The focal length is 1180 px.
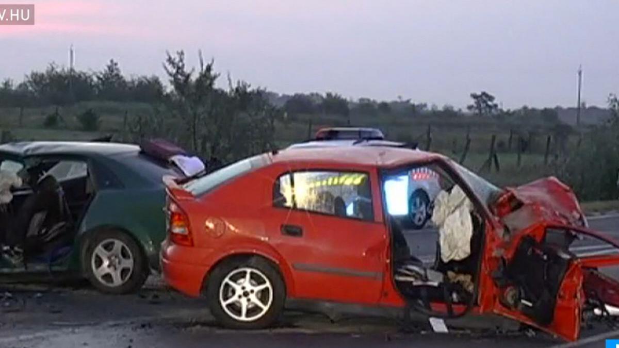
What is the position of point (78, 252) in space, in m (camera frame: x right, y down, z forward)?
(-2.06, 0.70, 10.51)

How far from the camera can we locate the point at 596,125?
106 feet

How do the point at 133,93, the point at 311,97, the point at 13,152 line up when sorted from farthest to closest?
the point at 311,97 > the point at 133,93 > the point at 13,152

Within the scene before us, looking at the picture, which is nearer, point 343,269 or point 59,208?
point 343,269

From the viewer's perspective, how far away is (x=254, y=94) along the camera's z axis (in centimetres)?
2519

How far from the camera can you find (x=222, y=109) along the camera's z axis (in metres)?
24.3

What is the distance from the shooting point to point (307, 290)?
8.85m

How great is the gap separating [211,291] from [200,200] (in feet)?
2.36

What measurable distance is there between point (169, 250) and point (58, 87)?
128ft

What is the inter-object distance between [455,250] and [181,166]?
11.5 feet

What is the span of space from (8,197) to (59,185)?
482 mm

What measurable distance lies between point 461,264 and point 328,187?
117 centimetres

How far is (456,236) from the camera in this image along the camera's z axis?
8.79m

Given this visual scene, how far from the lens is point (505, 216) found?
351 inches

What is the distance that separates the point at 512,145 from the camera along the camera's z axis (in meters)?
46.6

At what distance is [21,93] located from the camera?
4681 cm

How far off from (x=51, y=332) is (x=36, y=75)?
130 feet

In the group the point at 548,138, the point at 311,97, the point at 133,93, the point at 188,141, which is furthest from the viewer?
the point at 311,97

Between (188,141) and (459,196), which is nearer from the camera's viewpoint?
(459,196)

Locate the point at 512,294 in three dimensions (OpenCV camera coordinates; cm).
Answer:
(149, 88, 862)

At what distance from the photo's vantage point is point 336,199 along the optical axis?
8.98 m

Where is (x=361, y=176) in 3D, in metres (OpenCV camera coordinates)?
(0.39, 0.02, 8.95)
